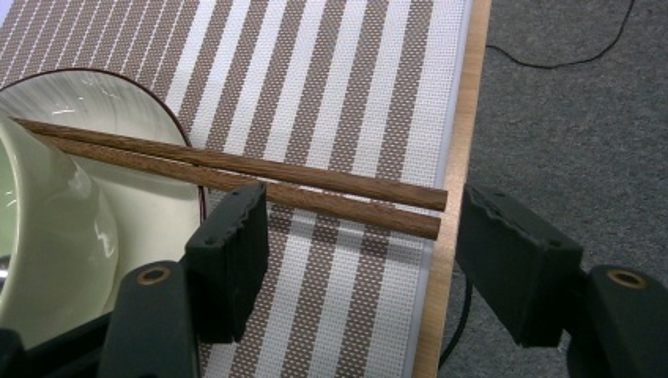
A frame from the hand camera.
Prompt: Distance from camera to point (380, 237): does it exceed 10 cm?
Response: Yes.

Prompt: How far is point (634, 137) from where the picture was taken? Use cm. Tell me briefly.
Response: The camera is 73.2 cm from point (634, 137).

Prompt: Point (515, 317) and point (24, 185): which one is nearer to the camera? Tell me briefly.
Response: Point (515, 317) is the nearer one.

